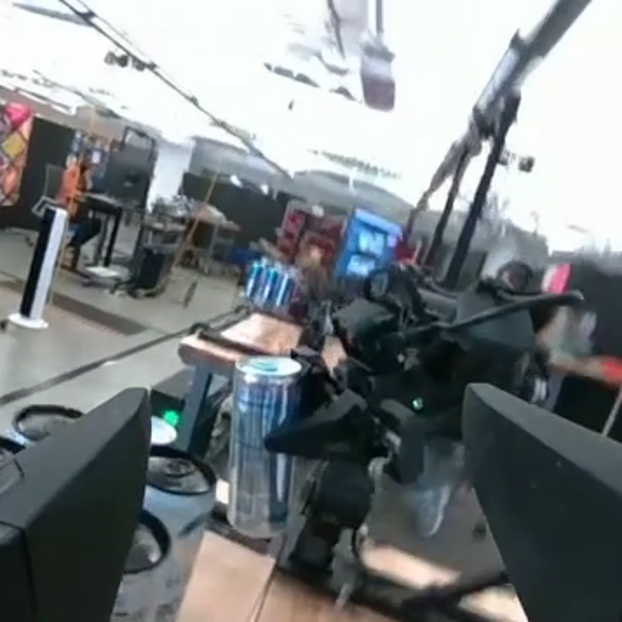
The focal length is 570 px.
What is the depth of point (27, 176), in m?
5.441
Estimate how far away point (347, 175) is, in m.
5.452
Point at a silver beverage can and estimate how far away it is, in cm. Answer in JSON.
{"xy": [267, 375], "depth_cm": 44.5}
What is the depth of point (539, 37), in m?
2.396
